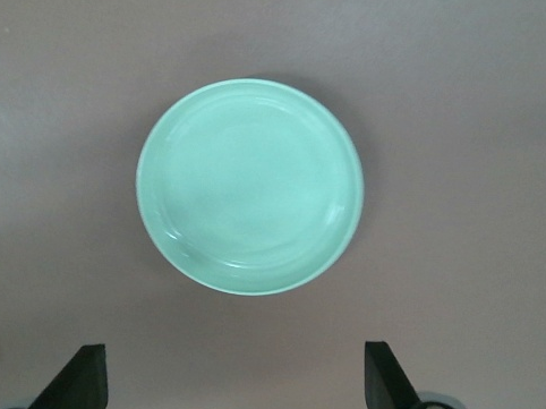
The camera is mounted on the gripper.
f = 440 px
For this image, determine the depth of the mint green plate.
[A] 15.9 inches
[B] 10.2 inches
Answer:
A
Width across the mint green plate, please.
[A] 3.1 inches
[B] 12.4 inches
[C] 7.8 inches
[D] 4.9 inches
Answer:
C
